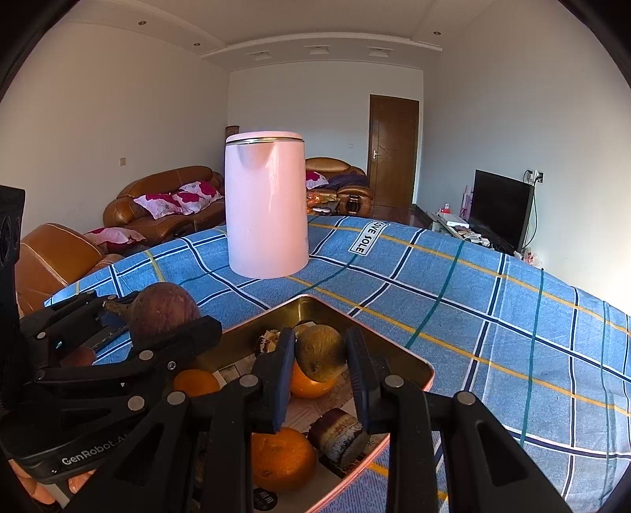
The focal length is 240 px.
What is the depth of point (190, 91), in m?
2.536
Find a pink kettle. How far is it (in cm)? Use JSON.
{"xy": [267, 209], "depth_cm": 32.5}
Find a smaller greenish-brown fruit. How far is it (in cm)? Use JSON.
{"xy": [320, 352], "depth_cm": 11.0}
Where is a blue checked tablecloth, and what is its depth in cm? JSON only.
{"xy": [493, 300], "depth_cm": 27.5}
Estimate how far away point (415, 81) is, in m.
3.041
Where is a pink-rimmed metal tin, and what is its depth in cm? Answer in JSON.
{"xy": [410, 357], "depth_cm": 17.2}
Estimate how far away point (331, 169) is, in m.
3.555
